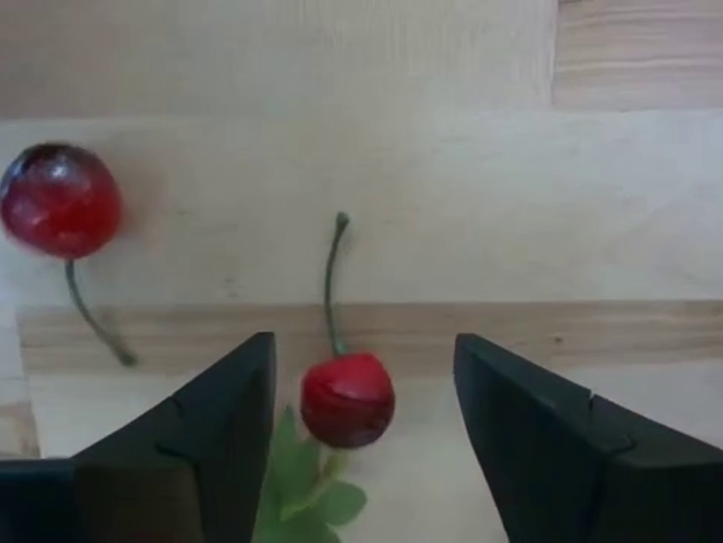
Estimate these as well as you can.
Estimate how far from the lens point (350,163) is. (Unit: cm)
From the lens, point (350,163) is about 11.1 centimetres away.

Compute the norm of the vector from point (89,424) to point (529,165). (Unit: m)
Going straight from point (89,424) to point (529,165) covers 0.127 metres.

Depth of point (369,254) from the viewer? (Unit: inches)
Point (369,254) sits 4.6 inches from the camera.

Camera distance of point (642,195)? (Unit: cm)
The camera sees point (642,195) at a depth of 11.5 centimetres.

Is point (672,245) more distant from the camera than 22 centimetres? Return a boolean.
False

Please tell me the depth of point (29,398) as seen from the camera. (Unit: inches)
From the viewpoint of this photo, point (29,398) is 4.8 inches away.

